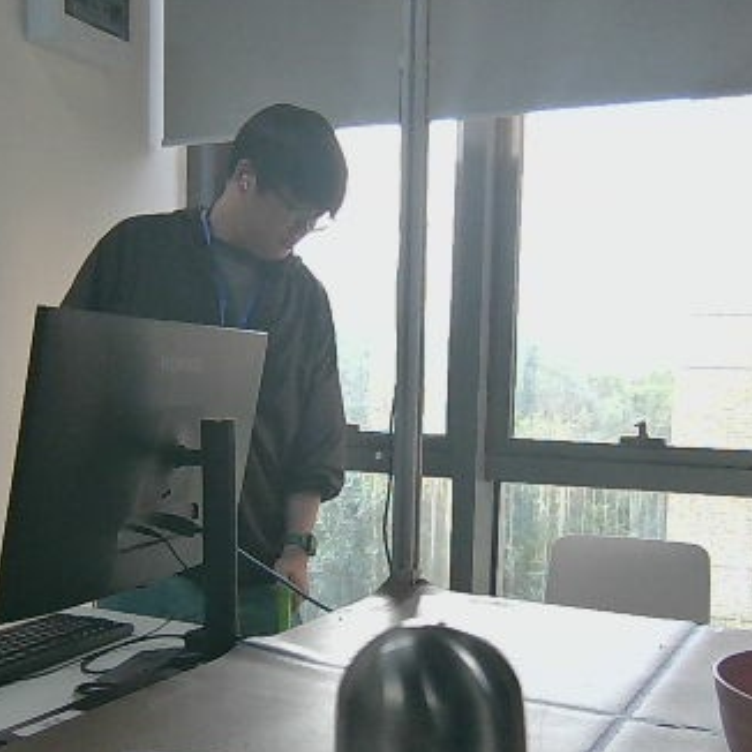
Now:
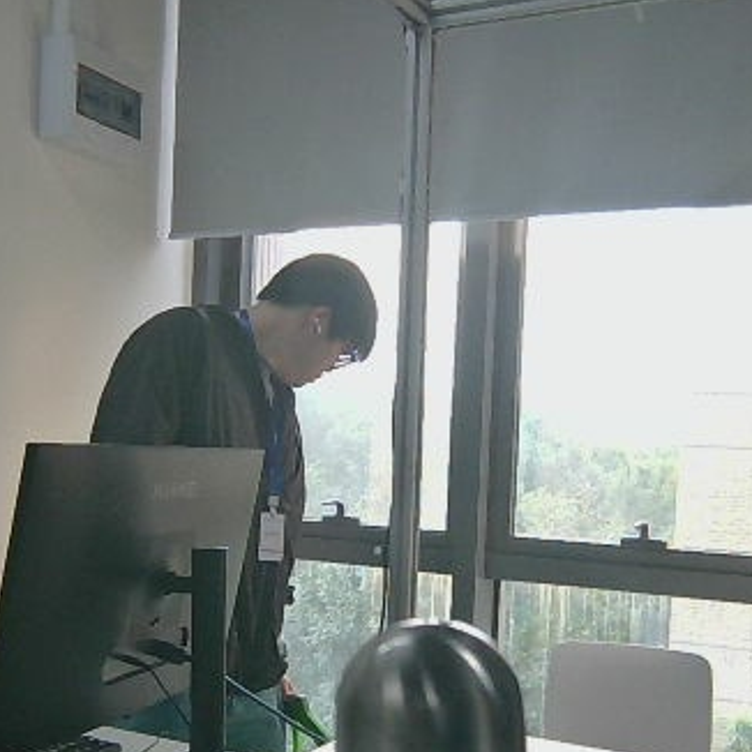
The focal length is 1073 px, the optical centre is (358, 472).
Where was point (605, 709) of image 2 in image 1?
[605, 599]
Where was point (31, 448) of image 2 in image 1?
[42, 313]
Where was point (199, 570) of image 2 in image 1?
[208, 442]
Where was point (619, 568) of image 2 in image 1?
[618, 466]
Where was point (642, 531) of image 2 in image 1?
[641, 429]
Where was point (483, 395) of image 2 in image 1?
[481, 297]
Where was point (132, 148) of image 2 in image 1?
[122, 51]
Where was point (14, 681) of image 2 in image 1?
[33, 540]
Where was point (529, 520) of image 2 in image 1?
[528, 421]
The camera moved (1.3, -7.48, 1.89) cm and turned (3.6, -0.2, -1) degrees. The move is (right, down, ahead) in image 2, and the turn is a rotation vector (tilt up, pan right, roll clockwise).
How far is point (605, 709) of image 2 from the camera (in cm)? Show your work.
Match in image 1: (605, 599)
Lens distortion: small
With the camera's turn undone = (605, 599) rotated by (-3.6, 0.2, 1) degrees = (608, 672)
Shift in y = 672 - 709 = -37 px
Pixels from centre = 672 - 472 = 200 px
Depth = (focal length * move down - pixels from centre * move ahead) / shift = (1073 * (-7.48) - 200 * 1.89) / (-37) = (-8026.04 - 378) / (-37) = -8404.04 / (-37) = 227.1 cm
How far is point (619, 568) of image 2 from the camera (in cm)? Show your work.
Match in image 1: (618, 466)
Lens distortion: small
With the camera's turn undone = (618, 466) rotated by (-3.6, 0.2, 1) degrees = (622, 538)
Shift in y = 538 - 568 = -30 px
Pixels from centre = 538 - 472 = 66 px
Depth = (focal length * move down - pixels from centre * move ahead) / shift = (1073 * (-7.48) - 66 * 1.89) / (-30) = (-8026.04 - 124.74) / (-30) = -8150.78 / (-30) = 271.7 cm
